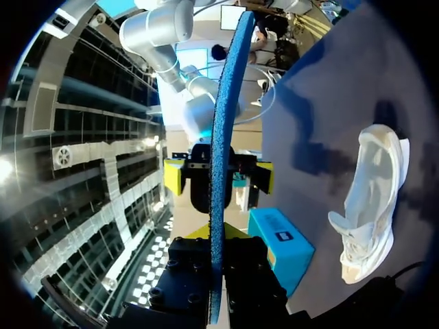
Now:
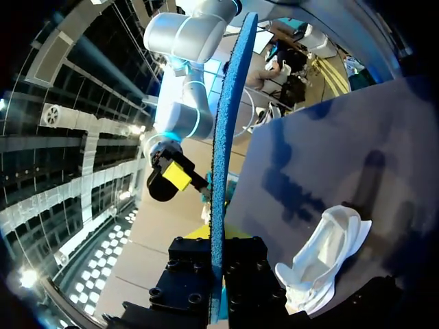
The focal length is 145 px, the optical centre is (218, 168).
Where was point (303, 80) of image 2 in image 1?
[292, 41]
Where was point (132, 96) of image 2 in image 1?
[135, 112]
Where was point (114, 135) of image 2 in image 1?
[131, 153]
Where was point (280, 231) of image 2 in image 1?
[319, 186]
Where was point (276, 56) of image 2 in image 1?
[257, 27]
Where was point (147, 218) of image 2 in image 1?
[183, 222]
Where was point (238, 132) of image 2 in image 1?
[247, 110]
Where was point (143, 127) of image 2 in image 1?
[156, 137]
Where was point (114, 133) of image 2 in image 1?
[130, 152]
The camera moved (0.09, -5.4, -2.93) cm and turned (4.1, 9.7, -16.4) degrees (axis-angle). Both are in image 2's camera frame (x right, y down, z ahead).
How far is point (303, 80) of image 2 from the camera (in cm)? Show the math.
Same point in image 1: (292, 41)
Lens distortion: too large to triangulate
Depth ≈ 143.6 cm
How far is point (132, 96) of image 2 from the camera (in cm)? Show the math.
Same point in image 1: (135, 112)
Lens distortion: too large to triangulate
Depth ≈ 528.5 cm
